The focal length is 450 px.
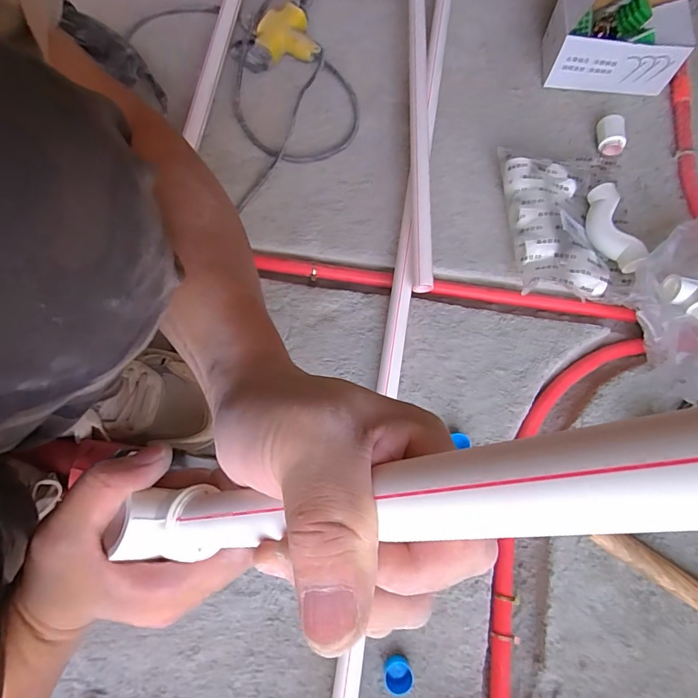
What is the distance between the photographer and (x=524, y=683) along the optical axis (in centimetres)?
45.9

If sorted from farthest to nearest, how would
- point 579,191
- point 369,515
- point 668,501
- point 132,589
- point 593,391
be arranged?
point 579,191
point 593,391
point 132,589
point 369,515
point 668,501

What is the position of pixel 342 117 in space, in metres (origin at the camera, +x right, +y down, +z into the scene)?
(-0.009, -0.343, 0.659)

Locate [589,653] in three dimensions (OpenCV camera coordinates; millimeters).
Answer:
(249, 313, 450)

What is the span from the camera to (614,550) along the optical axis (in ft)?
1.52

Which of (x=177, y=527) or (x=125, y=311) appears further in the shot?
(x=177, y=527)

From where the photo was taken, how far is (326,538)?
5.12 inches

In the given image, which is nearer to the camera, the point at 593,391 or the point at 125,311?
the point at 125,311

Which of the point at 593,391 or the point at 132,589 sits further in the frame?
the point at 593,391

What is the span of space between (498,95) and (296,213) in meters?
0.37

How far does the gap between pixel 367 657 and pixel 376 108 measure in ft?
2.37

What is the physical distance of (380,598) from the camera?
14.9cm

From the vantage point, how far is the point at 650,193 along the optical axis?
61.3cm

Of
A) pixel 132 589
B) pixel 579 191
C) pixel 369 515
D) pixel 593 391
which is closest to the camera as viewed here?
pixel 369 515

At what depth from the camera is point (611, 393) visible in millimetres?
532

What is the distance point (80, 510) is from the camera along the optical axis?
0.22m

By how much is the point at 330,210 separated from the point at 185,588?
1.658 feet

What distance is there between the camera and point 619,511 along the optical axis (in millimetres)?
99

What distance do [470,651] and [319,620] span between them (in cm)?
42.1

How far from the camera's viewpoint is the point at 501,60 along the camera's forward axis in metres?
0.70

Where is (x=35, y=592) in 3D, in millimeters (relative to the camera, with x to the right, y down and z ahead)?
(-158, 123, 232)

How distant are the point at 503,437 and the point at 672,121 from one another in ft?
1.83

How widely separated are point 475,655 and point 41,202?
528 millimetres
